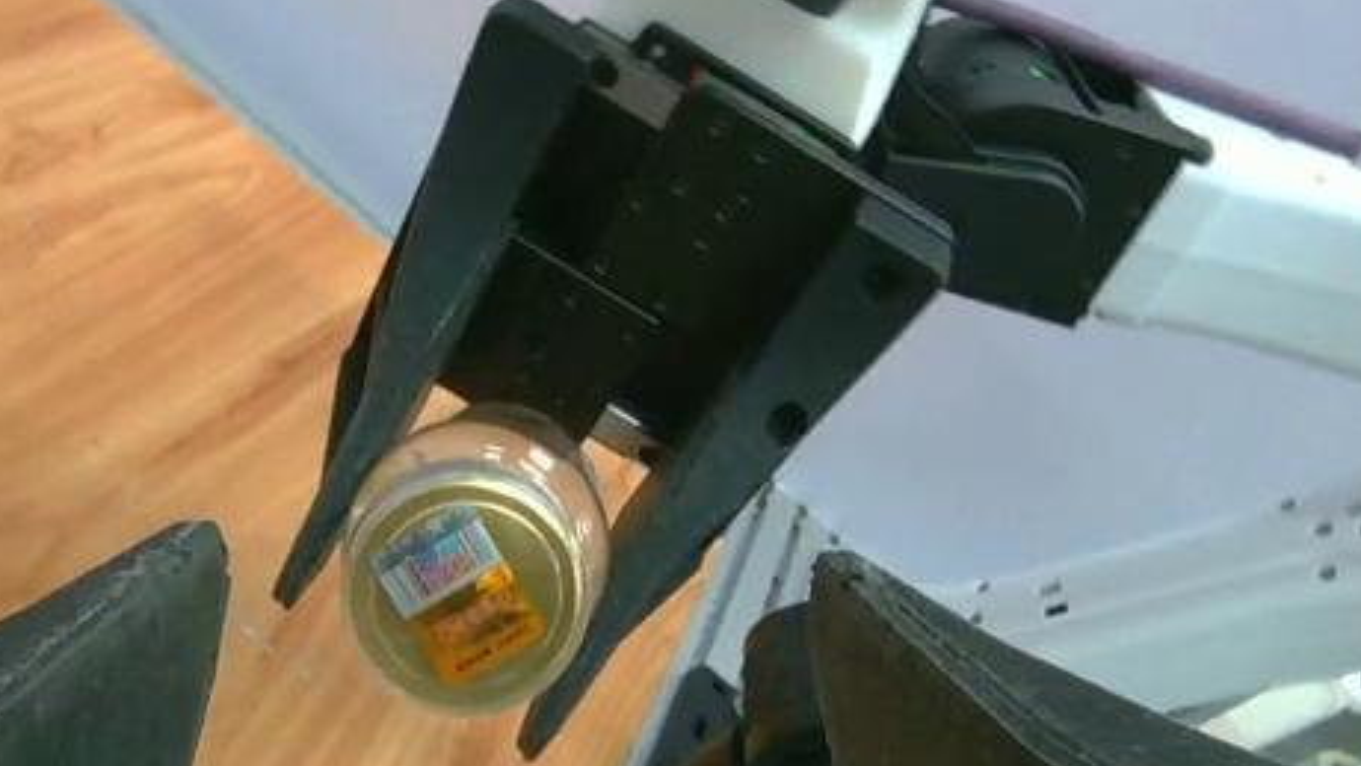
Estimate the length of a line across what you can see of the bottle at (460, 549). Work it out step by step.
Real span ≈ 4.2 cm
Edge pixels: (358, 498), (590, 614)
Span in pixels = √((590 − 358)² + (614 − 498)²) = 259 px
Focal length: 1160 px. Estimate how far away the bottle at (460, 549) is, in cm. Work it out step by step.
Depth = focal length × real span ÷ span in pixels = 1160 × 4.2 ÷ 259 = 18.8 cm
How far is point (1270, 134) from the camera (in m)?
0.310
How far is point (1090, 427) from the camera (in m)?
0.712
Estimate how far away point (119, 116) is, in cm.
65.8
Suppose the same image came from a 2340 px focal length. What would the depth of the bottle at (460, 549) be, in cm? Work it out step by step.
Depth = focal length × real span ÷ span in pixels = 2340 × 4.2 ÷ 259 = 37.9 cm
